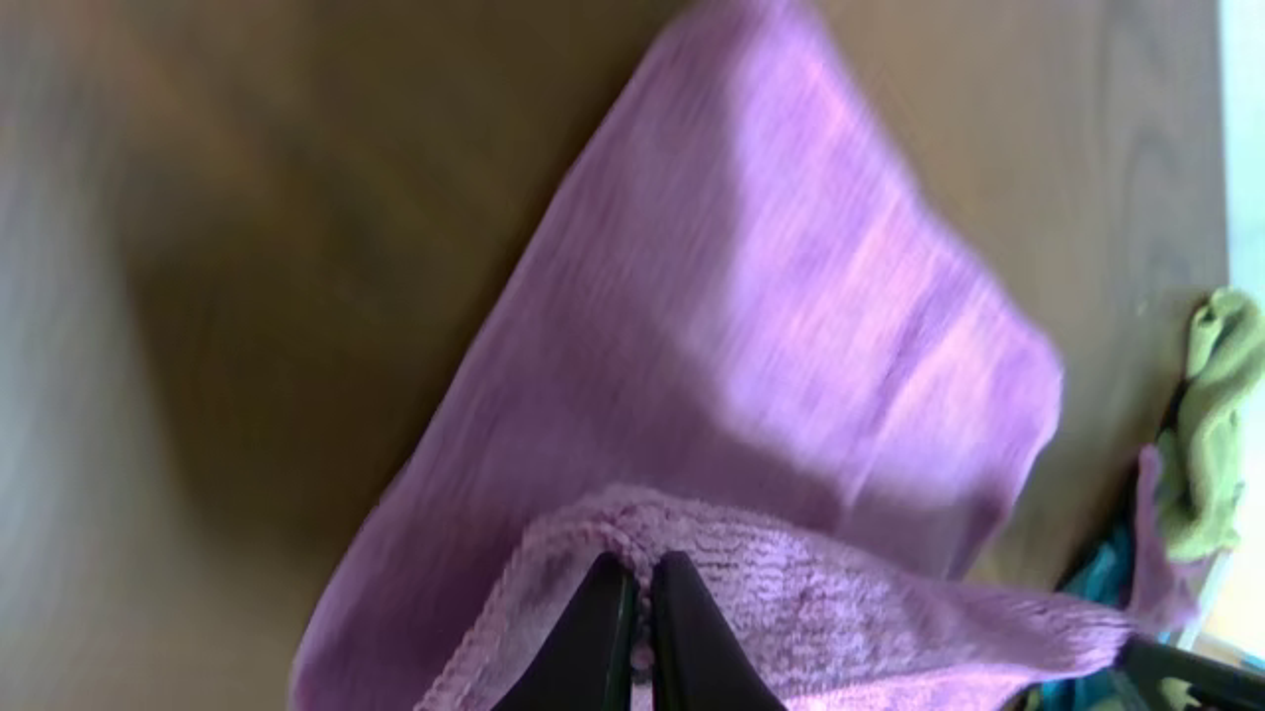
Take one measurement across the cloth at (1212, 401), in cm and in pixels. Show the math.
Real size ~ 21.8 cm
Endpoints: (1186, 559), (1231, 290)
Apparent size = sqrt((1231 - 1186)**2 + (559 - 290)**2) = 273 px
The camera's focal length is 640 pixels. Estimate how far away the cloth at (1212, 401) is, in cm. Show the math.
Depth = focal length * real size / apparent size = 640 * 21.8 / 273 = 51.1 cm
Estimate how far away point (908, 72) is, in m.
0.198
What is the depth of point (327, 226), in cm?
10.8
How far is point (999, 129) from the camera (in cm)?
24.3
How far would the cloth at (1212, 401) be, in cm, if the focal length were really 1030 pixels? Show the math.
Depth = focal length * real size / apparent size = 1030 * 21.8 / 273 = 82.2 cm
